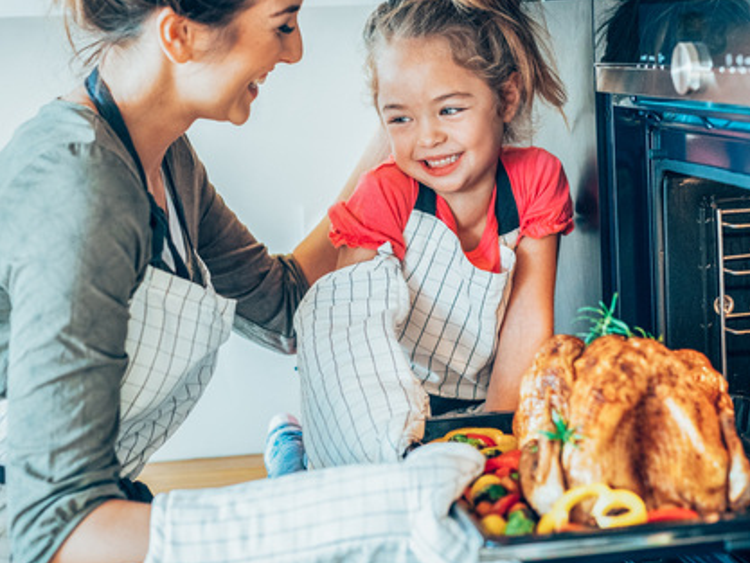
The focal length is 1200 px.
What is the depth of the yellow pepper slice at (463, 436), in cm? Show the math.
Opposite edges: (428, 442), (508, 442)
Actual size ≈ 8.0 cm
Size in pixels = 508 - 428 = 80 px
Distance from the camera = focal length * actual size / size in pixels = 1200 * 8.0 / 80 = 120.0 cm
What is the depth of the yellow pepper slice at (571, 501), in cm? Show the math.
Opposite edges: (537, 534), (597, 483)
Actual size ≈ 6.1 cm
Size in pixels = sqrt((597 - 537)^2 + (534 - 483)^2) = 79 px
Distance from the camera = focal length * actual size / size in pixels = 1200 * 6.1 / 79 = 92.7 cm
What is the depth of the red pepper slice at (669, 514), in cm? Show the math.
Opposite edges: (647, 514), (698, 513)
Actual size ≈ 3.9 cm
Size in pixels = sqrt((698 - 647)^2 + (514 - 513)^2) = 51 px
Distance from the camera = focal length * actual size / size in pixels = 1200 * 3.9 / 51 = 91.8 cm
